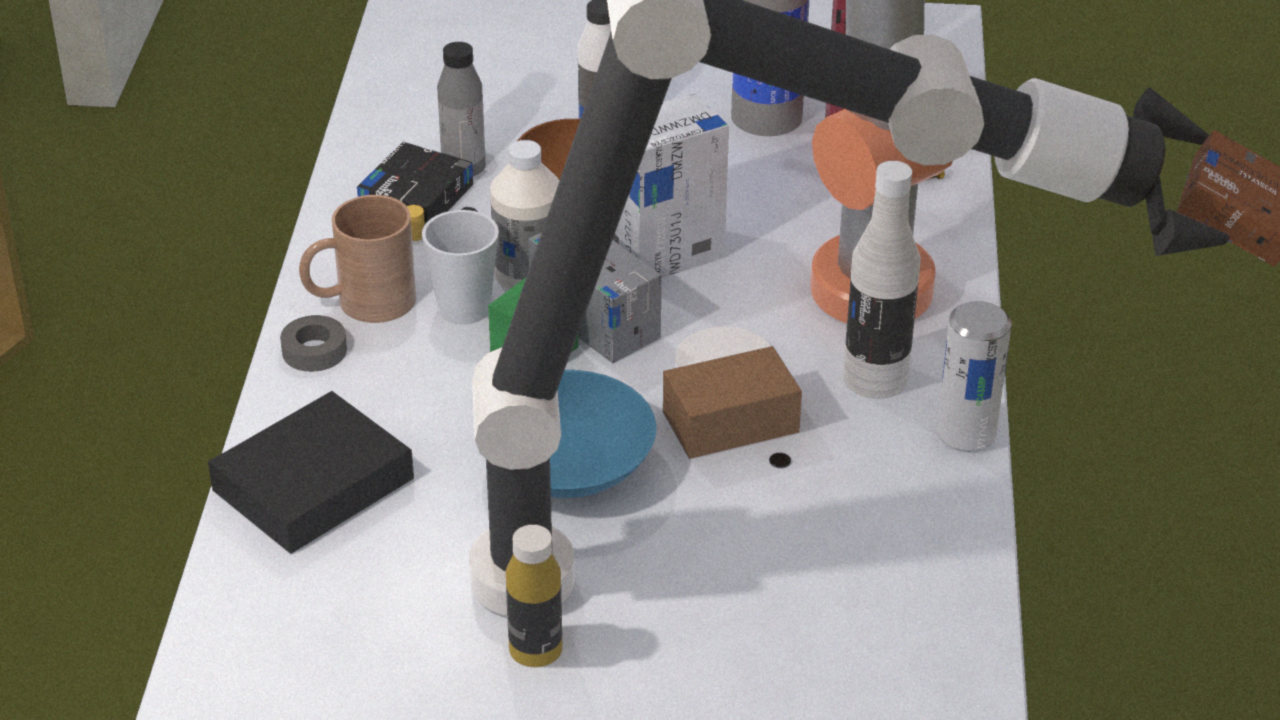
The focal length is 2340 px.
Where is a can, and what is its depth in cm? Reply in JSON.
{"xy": [973, 375], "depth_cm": 201.5}
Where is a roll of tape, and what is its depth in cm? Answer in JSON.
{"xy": [317, 353], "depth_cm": 214.5}
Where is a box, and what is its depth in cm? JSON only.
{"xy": [679, 190], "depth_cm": 221.0}
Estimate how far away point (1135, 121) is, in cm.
170.7
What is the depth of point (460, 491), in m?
2.031
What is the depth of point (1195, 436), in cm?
327.7
